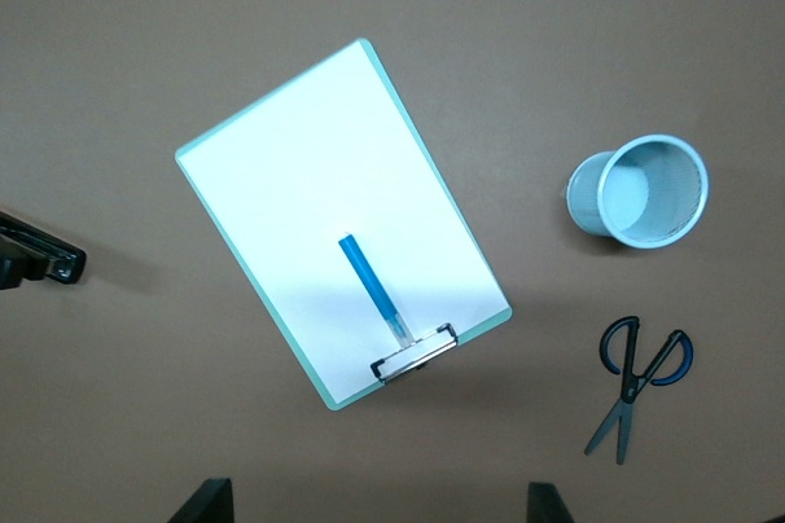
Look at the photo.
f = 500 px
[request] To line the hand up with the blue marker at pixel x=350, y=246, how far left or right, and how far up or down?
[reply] You point straight at the blue marker after moving 5.3 cm left and 8.6 cm up.
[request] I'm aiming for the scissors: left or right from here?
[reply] Horizontally, the scissors are offset from the gripper to the right.
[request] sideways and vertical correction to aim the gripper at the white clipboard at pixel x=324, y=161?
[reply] For a straight-on approach to the white clipboard, shift the end effector 7.8 cm left and 17.0 cm up.
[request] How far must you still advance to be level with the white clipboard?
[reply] The axial distance from the jaws to the white clipboard is 35.3 cm.
